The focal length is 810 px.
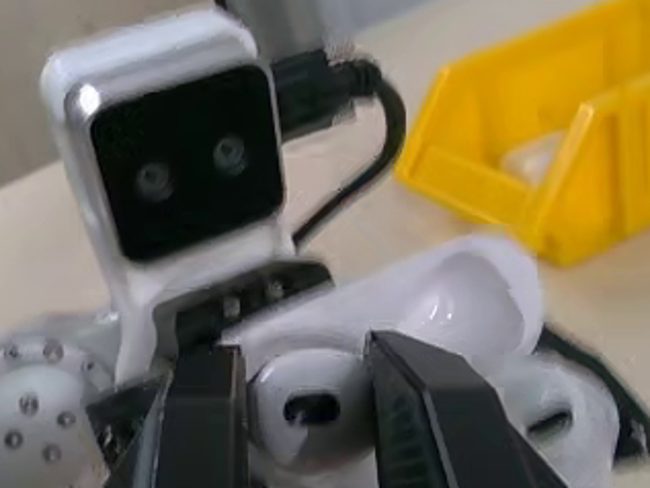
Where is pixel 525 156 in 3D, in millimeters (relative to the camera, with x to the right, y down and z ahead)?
(108, -46, 455)

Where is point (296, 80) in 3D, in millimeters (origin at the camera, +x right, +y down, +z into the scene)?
(-7, -40, 203)

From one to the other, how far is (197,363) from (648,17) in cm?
48.7

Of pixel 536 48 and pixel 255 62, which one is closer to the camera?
pixel 255 62

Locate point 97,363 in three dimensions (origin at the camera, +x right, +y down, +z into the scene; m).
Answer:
(-0.069, 0.036, 0.240)

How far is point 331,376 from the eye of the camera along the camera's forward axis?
0.099 m

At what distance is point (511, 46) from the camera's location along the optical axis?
1.548 ft

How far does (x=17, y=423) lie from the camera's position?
22.9 cm

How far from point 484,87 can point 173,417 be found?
1.380ft

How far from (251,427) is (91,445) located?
156mm

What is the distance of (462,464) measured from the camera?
0.226 feet

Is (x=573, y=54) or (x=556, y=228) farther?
(x=573, y=54)

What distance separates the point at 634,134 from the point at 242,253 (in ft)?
0.786

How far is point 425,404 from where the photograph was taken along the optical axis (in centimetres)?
7.6

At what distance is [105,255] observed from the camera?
0.618 ft

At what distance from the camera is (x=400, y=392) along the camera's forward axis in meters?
0.083

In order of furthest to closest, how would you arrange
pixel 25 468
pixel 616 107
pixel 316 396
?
1. pixel 616 107
2. pixel 25 468
3. pixel 316 396

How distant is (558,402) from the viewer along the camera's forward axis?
0.120m

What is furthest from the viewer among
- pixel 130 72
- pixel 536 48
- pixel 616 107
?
pixel 536 48

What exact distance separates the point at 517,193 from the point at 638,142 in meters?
0.058

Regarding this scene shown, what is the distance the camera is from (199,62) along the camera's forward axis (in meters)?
0.176

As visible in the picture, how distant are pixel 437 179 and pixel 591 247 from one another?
8.6 centimetres

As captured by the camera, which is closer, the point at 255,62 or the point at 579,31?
the point at 255,62
